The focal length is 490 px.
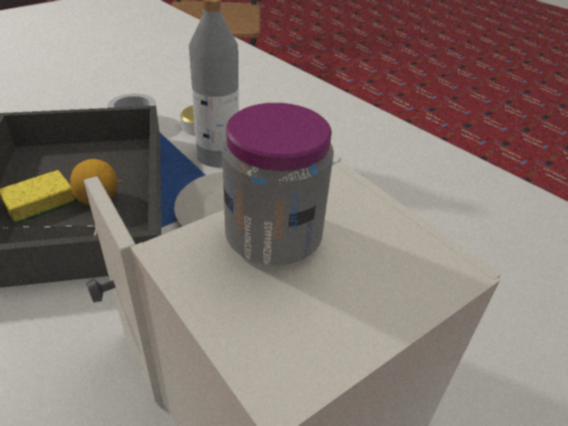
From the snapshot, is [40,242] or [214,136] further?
[214,136]

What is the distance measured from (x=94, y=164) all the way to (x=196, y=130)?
0.211 m

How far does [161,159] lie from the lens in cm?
99.2

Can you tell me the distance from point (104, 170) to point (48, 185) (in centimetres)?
10.9

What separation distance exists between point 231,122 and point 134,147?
0.693 meters

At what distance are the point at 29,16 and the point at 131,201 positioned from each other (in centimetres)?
107.8

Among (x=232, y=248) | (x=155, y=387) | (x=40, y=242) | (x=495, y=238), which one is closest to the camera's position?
(x=232, y=248)

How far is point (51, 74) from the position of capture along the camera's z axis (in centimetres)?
126.6

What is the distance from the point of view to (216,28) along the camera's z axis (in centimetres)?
82.5

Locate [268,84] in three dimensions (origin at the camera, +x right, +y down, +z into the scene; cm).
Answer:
(-4.1, -33.7, 128.2)

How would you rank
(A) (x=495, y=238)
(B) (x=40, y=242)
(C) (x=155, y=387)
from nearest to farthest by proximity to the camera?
(C) (x=155, y=387)
(B) (x=40, y=242)
(A) (x=495, y=238)

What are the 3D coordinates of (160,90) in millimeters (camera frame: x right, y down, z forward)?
(-312, -309, 1228)

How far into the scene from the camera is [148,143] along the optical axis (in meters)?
1.029

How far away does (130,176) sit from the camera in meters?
0.938

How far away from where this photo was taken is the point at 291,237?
395 millimetres

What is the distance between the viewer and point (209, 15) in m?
0.818

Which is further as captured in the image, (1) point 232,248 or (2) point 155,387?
(2) point 155,387

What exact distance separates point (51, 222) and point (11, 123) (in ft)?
0.901

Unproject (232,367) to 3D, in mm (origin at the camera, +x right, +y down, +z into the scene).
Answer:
(-36, 109, 342)

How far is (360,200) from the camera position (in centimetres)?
49.7

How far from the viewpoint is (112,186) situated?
2.746ft

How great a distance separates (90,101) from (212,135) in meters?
0.415
